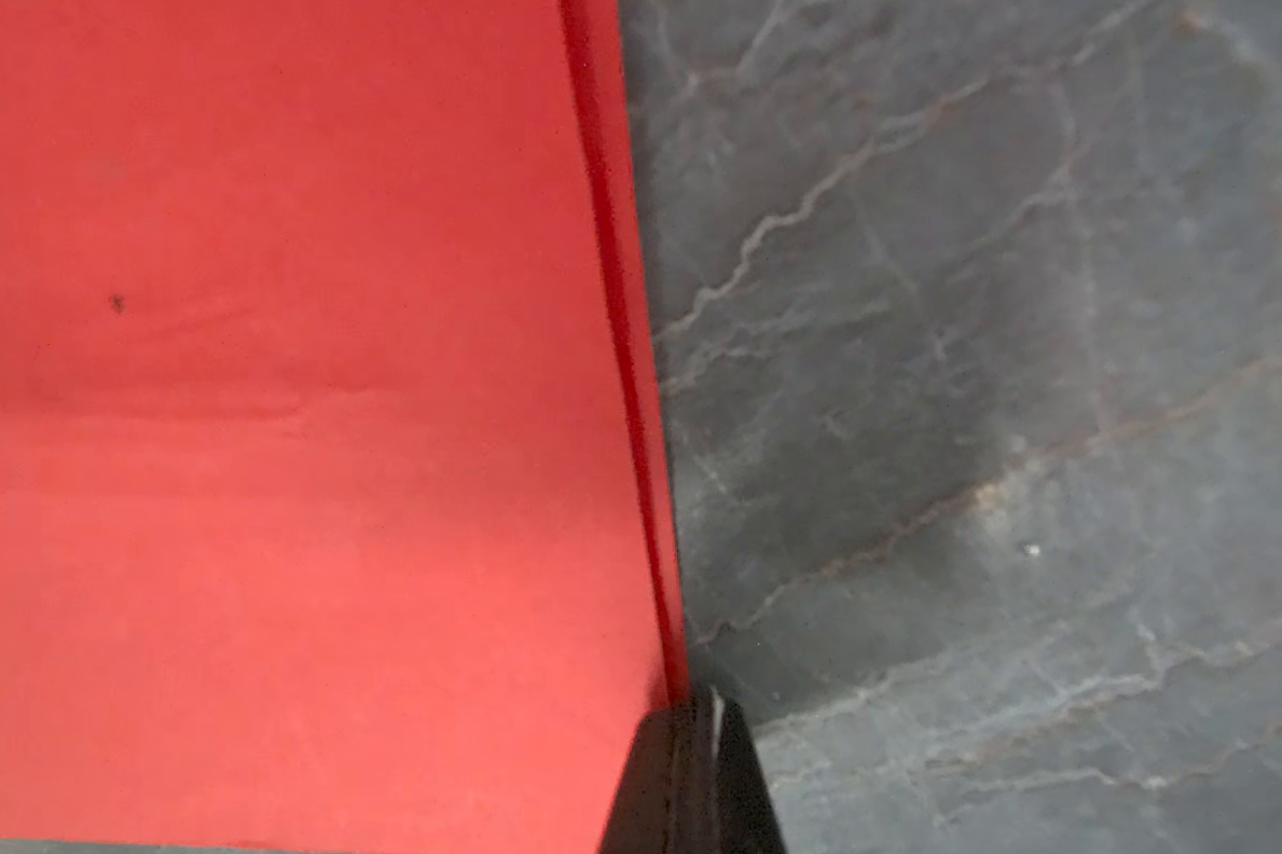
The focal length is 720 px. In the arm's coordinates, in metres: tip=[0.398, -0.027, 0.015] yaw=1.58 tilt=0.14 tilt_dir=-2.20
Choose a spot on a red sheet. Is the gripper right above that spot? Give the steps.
Red sheet: pixel (153, 423)
Spot straight below the gripper: (690, 733)
Error right in the image ≈ -0.066 m
Error up in the image ≈ 0.043 m
Image right, in the arm's axes = (cos(yaw), sin(yaw)) = (cos(1.58), sin(1.58)) = (-0.009, 1.000)
Image up, in the arm's axes = (-sin(yaw), cos(yaw)) = (-1.000, -0.009)
Move = error right × image right + error up × image up = -0.066 × (-0.009, 1.000) + 0.043 × (-1.000, -0.009) = (-0.042, -0.066) m
Goal = tip + move = (0.398, -0.027) + (-0.042, -0.066) = (0.356, -0.093) m
Distance to move = √((-0.042)² + (-0.066)²) = 0.078 m
Lined up (within 0.02 m)? 0.078 ≥ 0.02, so no
